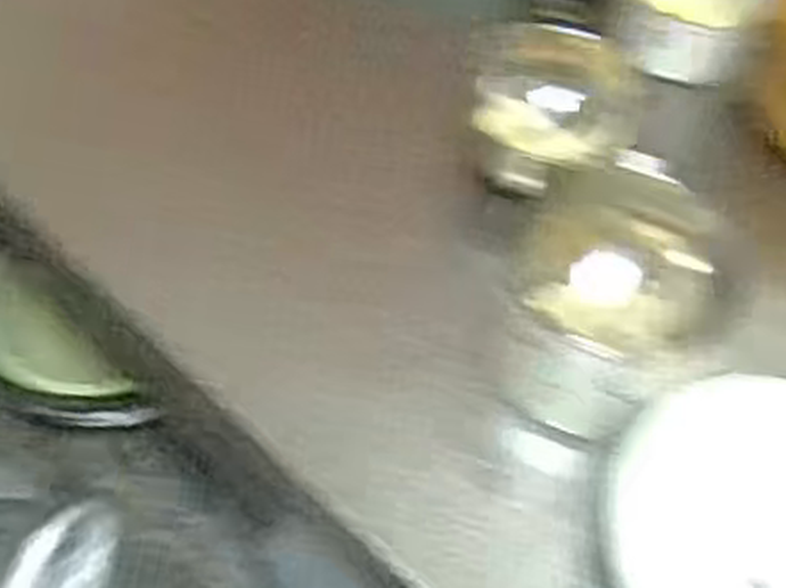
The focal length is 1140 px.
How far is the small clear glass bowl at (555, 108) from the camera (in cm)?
78.5
